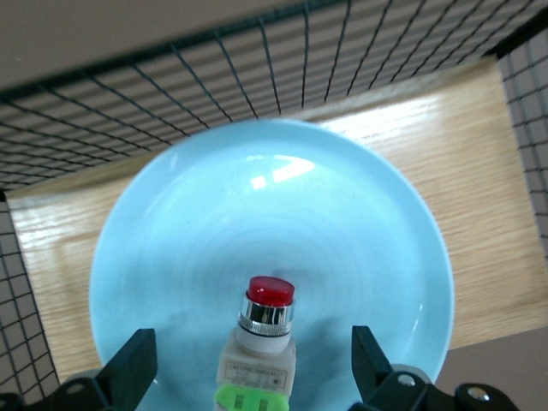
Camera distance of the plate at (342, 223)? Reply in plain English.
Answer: About 7.4 inches from the camera.
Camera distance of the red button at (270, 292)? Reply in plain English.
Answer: About 6.5 inches from the camera.
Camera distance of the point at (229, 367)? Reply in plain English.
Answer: About 6.4 inches from the camera.
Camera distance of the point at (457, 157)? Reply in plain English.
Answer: About 7.7 inches from the camera.
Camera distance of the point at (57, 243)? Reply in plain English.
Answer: About 7.6 inches from the camera.
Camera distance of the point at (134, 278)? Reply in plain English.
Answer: About 7.2 inches from the camera.
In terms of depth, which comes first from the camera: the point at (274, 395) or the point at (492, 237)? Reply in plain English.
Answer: The closer one is the point at (274, 395).
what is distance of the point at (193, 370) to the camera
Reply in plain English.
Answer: About 7.4 inches from the camera.
